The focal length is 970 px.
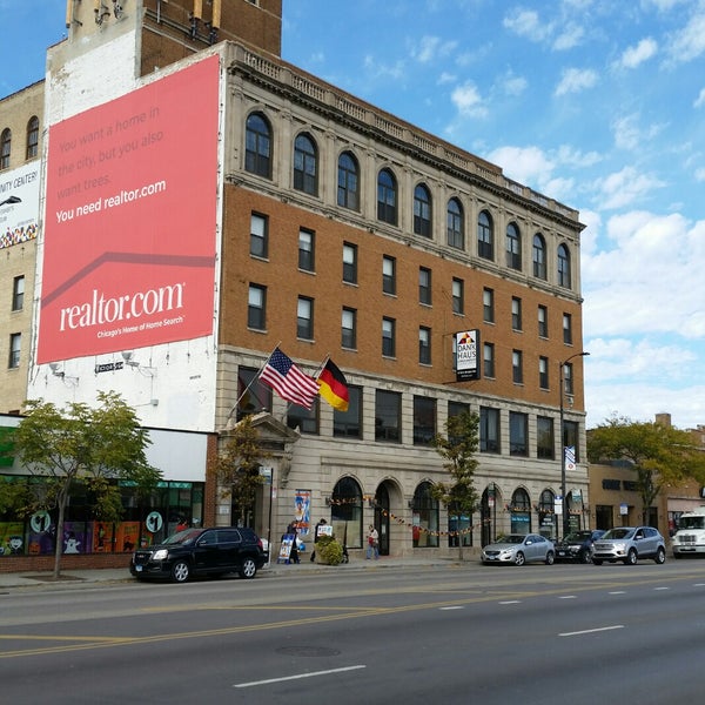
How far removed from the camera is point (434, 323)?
52.2m

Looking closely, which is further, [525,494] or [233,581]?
[525,494]

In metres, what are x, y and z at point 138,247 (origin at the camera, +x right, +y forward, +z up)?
(-9.86, 44.78, 4.83)

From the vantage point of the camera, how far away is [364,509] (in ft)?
152

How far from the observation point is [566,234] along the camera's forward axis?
210ft

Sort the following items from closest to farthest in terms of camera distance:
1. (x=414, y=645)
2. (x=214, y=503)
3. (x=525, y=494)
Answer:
1. (x=414, y=645)
2. (x=214, y=503)
3. (x=525, y=494)

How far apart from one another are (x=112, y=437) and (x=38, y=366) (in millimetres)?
18534

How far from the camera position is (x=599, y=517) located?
65.4 metres

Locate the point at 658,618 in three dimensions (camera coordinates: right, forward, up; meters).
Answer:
(5.93, 18.86, -5.15)

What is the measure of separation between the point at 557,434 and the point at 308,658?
1950 inches

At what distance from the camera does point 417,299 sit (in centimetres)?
5125

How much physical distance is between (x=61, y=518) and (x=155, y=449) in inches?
257

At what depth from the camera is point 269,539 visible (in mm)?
41062

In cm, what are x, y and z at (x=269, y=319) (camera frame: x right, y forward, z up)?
(-362, 4256, 146)

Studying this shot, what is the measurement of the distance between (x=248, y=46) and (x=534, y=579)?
33.6m

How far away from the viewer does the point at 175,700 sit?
10.2 m

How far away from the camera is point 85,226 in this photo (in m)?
47.4

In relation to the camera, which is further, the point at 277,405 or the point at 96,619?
the point at 277,405

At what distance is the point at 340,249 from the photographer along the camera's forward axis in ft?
154

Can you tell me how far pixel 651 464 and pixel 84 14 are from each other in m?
45.0

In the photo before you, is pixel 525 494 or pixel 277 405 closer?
pixel 277 405

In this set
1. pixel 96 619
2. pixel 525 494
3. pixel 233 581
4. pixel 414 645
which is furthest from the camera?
pixel 525 494

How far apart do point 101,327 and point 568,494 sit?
102ft
